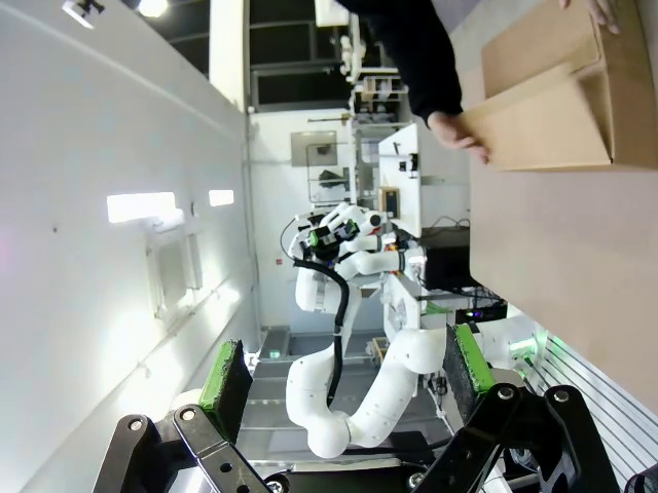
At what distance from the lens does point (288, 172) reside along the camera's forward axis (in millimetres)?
5482

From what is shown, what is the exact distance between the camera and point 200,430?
9.6cm

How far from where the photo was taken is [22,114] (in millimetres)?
1291

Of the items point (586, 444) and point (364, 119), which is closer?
point (586, 444)

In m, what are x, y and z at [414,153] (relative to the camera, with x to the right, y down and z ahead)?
(0.412, -0.485, 1.734)

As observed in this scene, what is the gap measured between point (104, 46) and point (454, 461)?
280.0cm

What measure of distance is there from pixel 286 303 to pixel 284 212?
4.715 feet

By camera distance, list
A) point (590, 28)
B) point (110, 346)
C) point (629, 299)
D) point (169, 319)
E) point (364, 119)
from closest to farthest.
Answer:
1. point (590, 28)
2. point (629, 299)
3. point (110, 346)
4. point (169, 319)
5. point (364, 119)

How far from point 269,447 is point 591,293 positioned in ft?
13.323

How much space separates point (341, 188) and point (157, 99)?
10.668ft

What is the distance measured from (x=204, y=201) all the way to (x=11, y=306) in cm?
258.9

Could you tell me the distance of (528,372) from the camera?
0.845 metres

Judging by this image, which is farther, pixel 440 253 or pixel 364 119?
pixel 364 119

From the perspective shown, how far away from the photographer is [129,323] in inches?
88.92

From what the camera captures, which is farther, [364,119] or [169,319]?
[364,119]

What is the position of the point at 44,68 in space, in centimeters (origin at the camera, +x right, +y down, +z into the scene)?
(-152.0, -99.1, 139.4)

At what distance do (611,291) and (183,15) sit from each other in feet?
19.796

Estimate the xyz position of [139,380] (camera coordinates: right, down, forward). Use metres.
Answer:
(-1.323, 0.882, 2.267)

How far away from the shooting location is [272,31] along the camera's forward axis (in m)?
5.195

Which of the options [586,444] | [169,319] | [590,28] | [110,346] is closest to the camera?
[586,444]

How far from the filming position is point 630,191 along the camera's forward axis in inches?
15.70

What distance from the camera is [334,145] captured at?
213.28 inches

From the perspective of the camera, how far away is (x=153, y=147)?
2690mm
